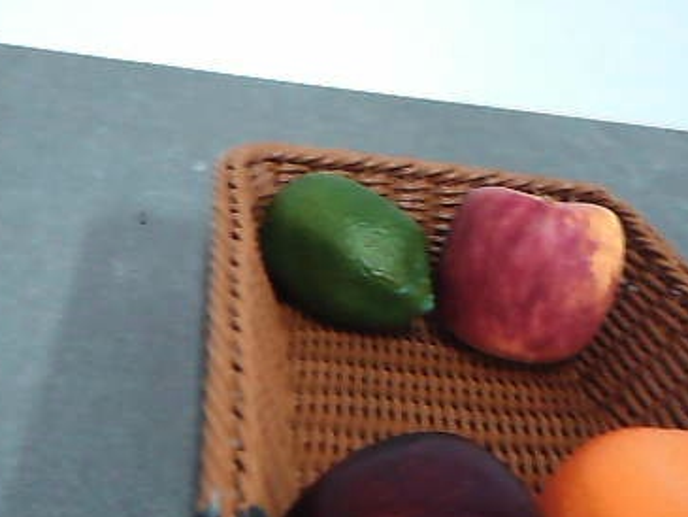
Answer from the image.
To push the red-yellow apple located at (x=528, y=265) off the nearer of the photo's left and right edges, which side of it do I poke, left or right?
Left
From the camera's view, a person staring at the green fruit located at (x=345, y=253) hears 'look at the red-yellow apple'. Which way do they turn, right or left?
Right
